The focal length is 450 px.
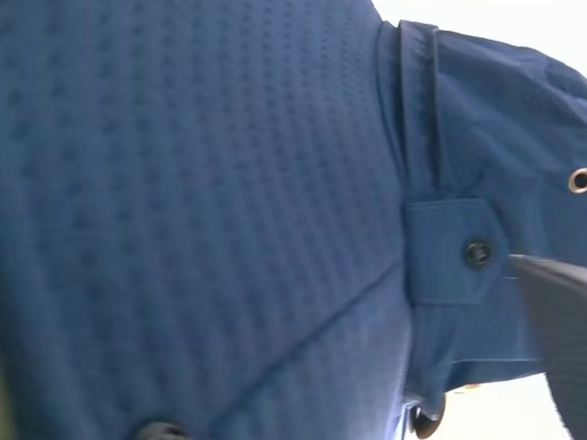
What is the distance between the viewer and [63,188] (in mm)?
73

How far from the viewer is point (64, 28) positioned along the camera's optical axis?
0.255 feet

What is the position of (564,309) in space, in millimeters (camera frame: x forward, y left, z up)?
(77, -47, -16)

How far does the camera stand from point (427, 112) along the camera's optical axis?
0.617 ft

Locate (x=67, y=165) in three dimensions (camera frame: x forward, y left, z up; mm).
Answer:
(74, 38, 9)

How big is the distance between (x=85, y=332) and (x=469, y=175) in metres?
0.155

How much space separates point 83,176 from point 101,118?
1.2 cm

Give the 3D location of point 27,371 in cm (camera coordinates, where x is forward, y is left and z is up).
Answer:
(6.2, 3.7, -2.1)

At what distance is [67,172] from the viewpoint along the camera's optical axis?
7.4 cm

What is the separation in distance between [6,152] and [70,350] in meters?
0.032

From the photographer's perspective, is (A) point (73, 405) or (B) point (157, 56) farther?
(B) point (157, 56)

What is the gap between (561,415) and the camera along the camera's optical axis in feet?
0.248

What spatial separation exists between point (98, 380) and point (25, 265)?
21 millimetres

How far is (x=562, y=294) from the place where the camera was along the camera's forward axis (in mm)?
78

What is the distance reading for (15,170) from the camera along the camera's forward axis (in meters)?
0.068

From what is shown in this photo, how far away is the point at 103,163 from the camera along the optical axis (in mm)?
80

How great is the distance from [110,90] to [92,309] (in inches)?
1.57

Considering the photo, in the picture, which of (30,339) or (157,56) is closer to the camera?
(30,339)

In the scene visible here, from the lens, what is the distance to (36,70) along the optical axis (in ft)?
0.239
